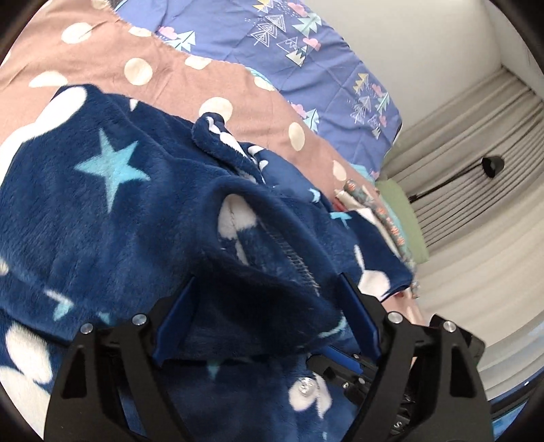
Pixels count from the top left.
<question>Please report the distance between the lens and the navy fleece garment at (112, 218).
A: 15.6cm
B: 9.1cm
C: 5.3cm</question>
<answer>B</answer>
<question>how far away is the blue tree-print sheet at (306, 61) from the camera in this shot
A: 10.7cm
B: 66.2cm
C: 36.0cm
D: 19.6cm</question>
<answer>B</answer>
<question>Please determine how far apart the blue tree-print sheet at (306, 61) and the navy fleece garment at (112, 218) are.
A: 89.4cm
B: 52.3cm</question>
<answer>A</answer>
<question>is the spot at pixel (119, 212) behind the spot at pixel (404, 177) depth-wise
A: Yes
B: No</question>
<answer>B</answer>
